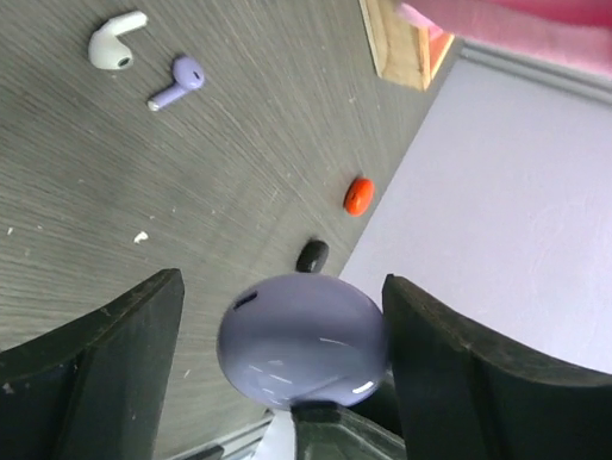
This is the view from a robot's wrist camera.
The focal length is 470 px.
the surface at (331, 253) further than 390 millimeters from cam
Return a boolean.
true

is the surface at (484, 390) closer than 52 millimeters to the camera
Return a boolean.
false

Could you tell me how far apart the surface at (179, 134) and the surface at (557, 273) really are? Use mm. Reply in plain English.
As the crow flies, the surface at (179, 134) to the surface at (557, 273) is 664 millimeters.

Depth of the surface at (557, 273) minus depth of the surface at (429, 76)? Use mm. Reply in plain English.
The difference in camera distance, the surface at (557, 273) minus the surface at (429, 76), is 266 millimeters.

How far is the surface at (423, 259) from where the picture was taken? Use mm. Reply in plain English.
The camera sees the surface at (423, 259) at a depth of 771 millimeters.

i need the depth for the surface at (349, 441)
Use mm. Reply in plain English.
In this image, the depth of the surface at (349, 441) is roughly 137 millimeters.

Is the surface at (179, 134) nearer than 200 millimeters to the camera or not? Return a boolean.
false

